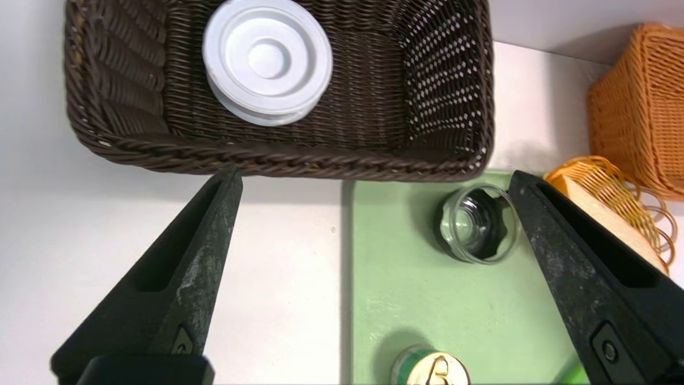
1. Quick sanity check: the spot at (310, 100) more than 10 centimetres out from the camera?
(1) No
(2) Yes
(2) Yes
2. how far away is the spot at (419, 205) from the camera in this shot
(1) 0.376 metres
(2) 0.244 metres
(1) 0.376 metres
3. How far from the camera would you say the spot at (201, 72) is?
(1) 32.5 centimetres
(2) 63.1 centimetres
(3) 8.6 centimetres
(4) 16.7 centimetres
(1) 32.5 centimetres
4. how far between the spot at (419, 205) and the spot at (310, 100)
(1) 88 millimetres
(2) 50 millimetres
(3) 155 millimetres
(3) 155 millimetres
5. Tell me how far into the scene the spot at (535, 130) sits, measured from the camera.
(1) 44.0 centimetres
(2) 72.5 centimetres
(1) 44.0 centimetres
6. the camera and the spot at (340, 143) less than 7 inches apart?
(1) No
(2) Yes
(1) No
